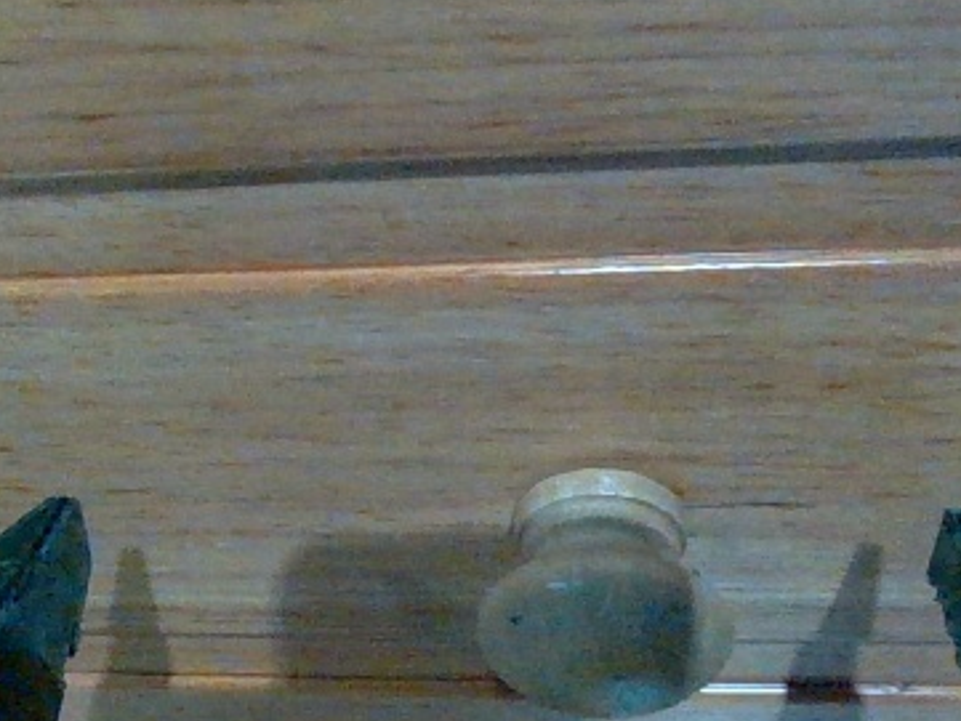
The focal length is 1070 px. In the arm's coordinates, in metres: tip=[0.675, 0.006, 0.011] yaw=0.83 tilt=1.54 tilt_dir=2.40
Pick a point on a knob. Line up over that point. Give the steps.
Knob: at (602, 607)
Spot straight below the gripper: (504, 544)
Gap right in the image ≈ 0.009 m
Gap up in the image ≈ 0.000 m
Image right, in the arm's axes = (cos(yaw), sin(yaw)) = (cos(0.83), sin(0.83)) = (0.675, 0.738)
Image up, in the arm's axes = (-sin(yaw), cos(yaw)) = (-0.738, 0.675)
Move = gap right × image right + gap up × image up = 0.009 × (0.675, 0.738) + 0.000 × (-0.738, 0.675) = (0.006, 0.007) m
New position = tip + move = (0.675, 0.006) + (0.006, 0.007) = (0.681, 0.013) m
Distance to move = √(0.006² + 0.007²) = 0.009 m
Lined up before the move (within 0.02 m)? 0.009 < 0.02, so yes
